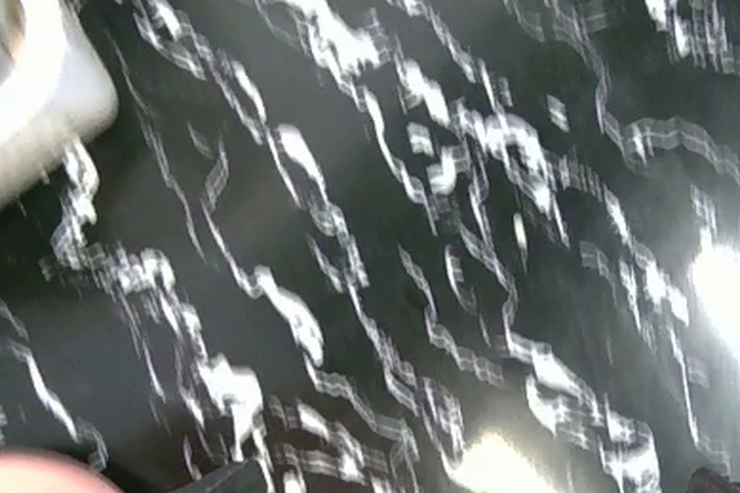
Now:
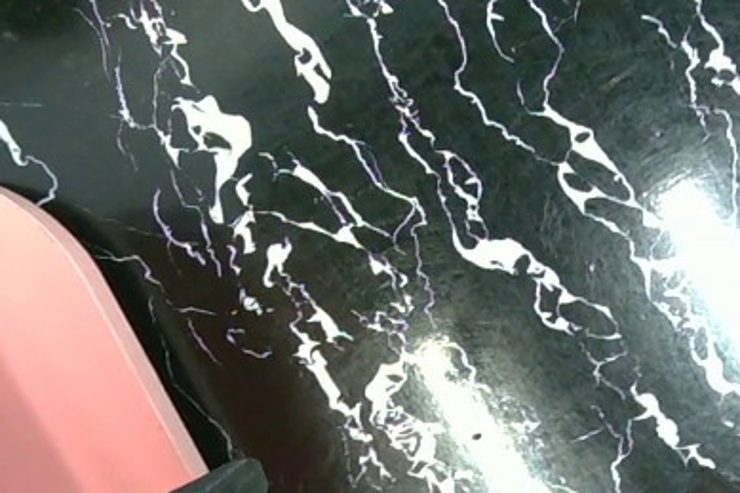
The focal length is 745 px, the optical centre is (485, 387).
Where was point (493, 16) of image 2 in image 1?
[453, 270]
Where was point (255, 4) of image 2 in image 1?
[253, 285]
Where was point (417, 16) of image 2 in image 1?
[389, 279]
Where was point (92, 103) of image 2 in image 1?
[129, 380]
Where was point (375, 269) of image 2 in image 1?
out of view
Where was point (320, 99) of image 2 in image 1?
[316, 357]
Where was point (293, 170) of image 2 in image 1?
[299, 417]
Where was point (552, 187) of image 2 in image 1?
[524, 409]
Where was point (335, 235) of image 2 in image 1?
[341, 468]
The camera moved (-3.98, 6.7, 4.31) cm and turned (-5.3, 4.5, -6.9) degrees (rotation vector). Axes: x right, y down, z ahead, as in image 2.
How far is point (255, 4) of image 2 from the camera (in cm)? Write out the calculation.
Match in image 1: (253, 285)
Lens distortion: small
Corrected for the turn = (253, 285) rotated by (5.3, -4.5, 6.9) degrees = (201, 178)
Disparity in y = 178 − 4 = 174 px
Pixels from centre = 178 − 387 = -209 px
Depth = (focal length × move down − pixels from centre × move ahead) / disparity = (745 × 6.7 − (-209) × 4.31) / 174 = (4991.5 − (-900.79)) / 174 = 5892.29 / 174 = 33.9 cm
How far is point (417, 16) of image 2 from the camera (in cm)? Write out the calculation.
Match in image 1: (389, 279)
Lens distortion: small
Corrected for the turn = (389, 279) rotated by (5.3, -4.5, 6.9) degrees = (345, 191)
Disparity in y = 191 − 16 = 175 px
Pixels from centre = 191 − 387 = -196 px
Depth = (focal length × move down − pixels from centre × move ahead) / disparity = (745 × 6.7 − (-196) × 4.31) / 175 = (4991.5 − (-844.76)) / 175 = 5836.26 / 175 = 33.4 cm
